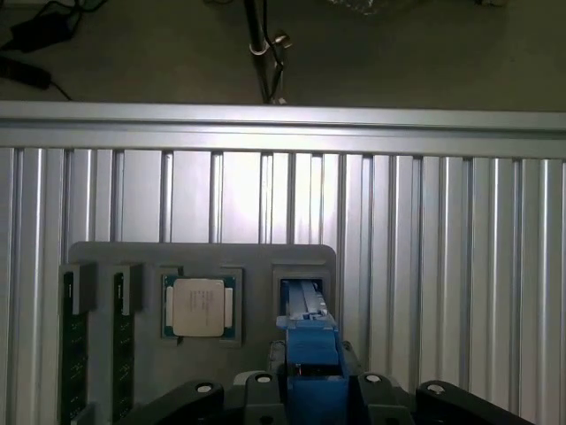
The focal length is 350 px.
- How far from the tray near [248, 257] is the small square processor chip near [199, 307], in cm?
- 5.1 centimeters
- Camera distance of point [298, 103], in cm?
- 110.3 centimeters
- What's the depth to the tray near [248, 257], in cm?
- 26.6 centimeters
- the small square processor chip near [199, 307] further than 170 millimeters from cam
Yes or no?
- yes
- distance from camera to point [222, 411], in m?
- 0.090 meters
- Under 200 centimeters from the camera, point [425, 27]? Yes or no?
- yes
